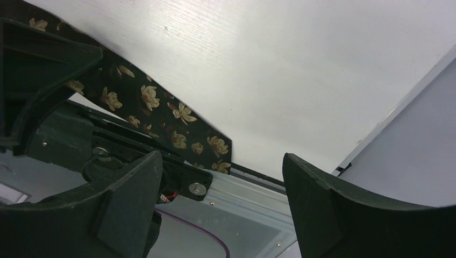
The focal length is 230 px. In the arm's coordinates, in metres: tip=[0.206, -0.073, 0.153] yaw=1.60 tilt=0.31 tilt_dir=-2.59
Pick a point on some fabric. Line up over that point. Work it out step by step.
Fabric: pixel (114, 85)
Where the gripper would land: (243, 73)
Offset right in the image ≈ -0.158 m
Offset up in the image ≈ -0.020 m
Image right, in the arm's axes = (cos(yaw), sin(yaw)) = (cos(1.60), sin(1.60)) = (-0.029, 1.000)
Image up, in the arm's axes = (-sin(yaw), cos(yaw)) = (-1.000, -0.029)
Move = offset right · image right + offset up · image up = -0.158 · (-0.029, 1.000) + (-0.020) · (-1.000, -0.029) = (0.025, -0.157) m
Goal = tip + move = (0.206, -0.073) + (0.025, -0.157) = (0.231, -0.230) m
Distance to move = √(0.025² + (-0.157)²) = 0.159 m
Lined up already (within 0.02 m)? 0.159 ≥ 0.02, so no
